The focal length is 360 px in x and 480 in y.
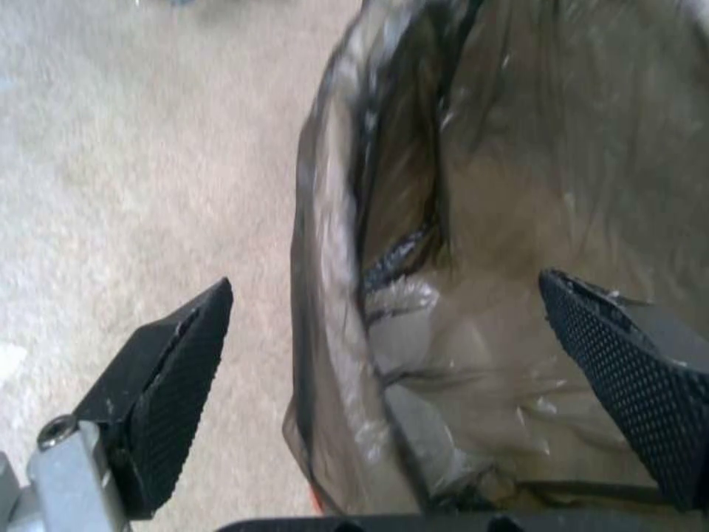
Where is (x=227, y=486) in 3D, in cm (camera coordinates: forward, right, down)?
(29.9, -10.4, 13.6)

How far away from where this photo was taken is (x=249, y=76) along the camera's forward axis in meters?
0.443

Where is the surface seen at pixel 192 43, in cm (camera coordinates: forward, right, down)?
(43.9, -19.7, -20.9)

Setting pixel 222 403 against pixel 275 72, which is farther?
pixel 275 72

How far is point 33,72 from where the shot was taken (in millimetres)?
376

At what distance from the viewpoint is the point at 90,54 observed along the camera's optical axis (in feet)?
1.311

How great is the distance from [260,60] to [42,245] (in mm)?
278

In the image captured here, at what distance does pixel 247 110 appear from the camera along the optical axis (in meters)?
0.428

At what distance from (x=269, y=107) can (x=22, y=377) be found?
1.013ft

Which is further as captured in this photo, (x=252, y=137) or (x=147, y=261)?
(x=252, y=137)

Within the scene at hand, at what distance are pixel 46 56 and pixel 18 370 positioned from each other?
258mm

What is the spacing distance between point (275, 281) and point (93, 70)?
0.275 m

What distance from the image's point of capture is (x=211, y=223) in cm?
37.2

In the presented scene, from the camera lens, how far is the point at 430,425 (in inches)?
13.06

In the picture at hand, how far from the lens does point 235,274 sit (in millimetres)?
358

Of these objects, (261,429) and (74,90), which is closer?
(261,429)

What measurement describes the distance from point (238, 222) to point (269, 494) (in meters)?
0.200

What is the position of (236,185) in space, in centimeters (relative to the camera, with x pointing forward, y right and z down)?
(39.3, -12.7, -7.0)

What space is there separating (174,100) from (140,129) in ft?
0.151

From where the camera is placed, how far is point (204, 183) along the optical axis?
386 mm

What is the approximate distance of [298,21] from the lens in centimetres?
48.6
